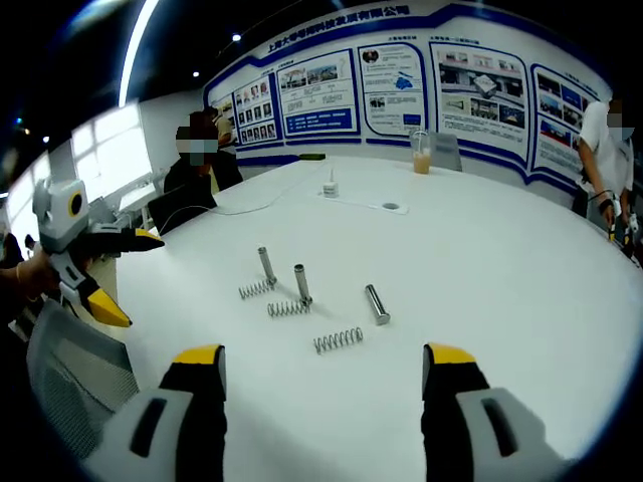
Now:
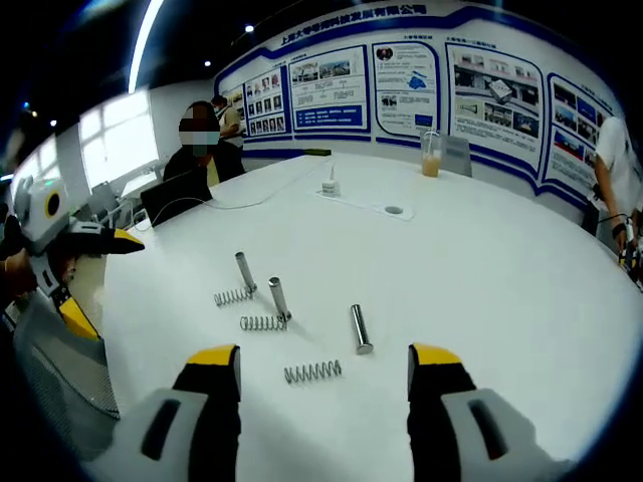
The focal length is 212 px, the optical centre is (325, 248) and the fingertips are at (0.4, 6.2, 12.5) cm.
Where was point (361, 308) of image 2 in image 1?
[375, 287]
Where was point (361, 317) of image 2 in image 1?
[376, 295]
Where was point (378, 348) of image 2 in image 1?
[394, 320]
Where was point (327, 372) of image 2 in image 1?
[350, 338]
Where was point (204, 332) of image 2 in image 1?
[231, 324]
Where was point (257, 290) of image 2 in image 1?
[277, 281]
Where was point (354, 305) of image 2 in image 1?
[368, 286]
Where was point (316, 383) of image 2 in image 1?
[341, 348]
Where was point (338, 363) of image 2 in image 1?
[359, 330]
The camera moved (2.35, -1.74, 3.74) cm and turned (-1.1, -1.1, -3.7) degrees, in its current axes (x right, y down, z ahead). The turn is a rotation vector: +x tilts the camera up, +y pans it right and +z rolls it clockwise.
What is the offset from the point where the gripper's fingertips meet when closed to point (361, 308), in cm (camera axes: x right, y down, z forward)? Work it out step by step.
Match in image 1: (375, 287)
Lens distortion: small
Corrected for the turn = (375, 287) rotated by (1.1, 1.1, 3.7) degrees = (377, 286)
Disparity in y = 286 - 308 = -22 px
Pixels from centre = 286 - 248 = 38 px
Depth = (focal length * move down - pixels from centre * move ahead) / disparity = (212 * (-1.74) - 38 * 3.74) / (-22) = (-368.88 - 142.12) / (-22) = -511 / (-22) = 23.2 cm
Right of the camera ≈ 4.1 cm
Down from the camera ≈ 6.9 cm
Offset = (right, down, depth) - fingertips = (4.1, 6.9, 23.2) - (0.4, 6.2, 12.5) = (3.7, 0.7, 10.7) cm
Is that point where the fingertips would close? no
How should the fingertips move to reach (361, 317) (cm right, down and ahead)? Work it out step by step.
Match in image 1: (376, 295)
Lens distortion: too large to triangulate
Estimated depth ≈ 21.6 cm
Right of the camera ≈ 3.9 cm
Down from the camera ≈ 7.5 cm
Offset = (right, down, depth) - fingertips = (3.9, 7.5, 21.6) - (0.4, 6.2, 12.5) = (3.5, 1.3, 9.1) cm
Is that point where the fingertips would close? no
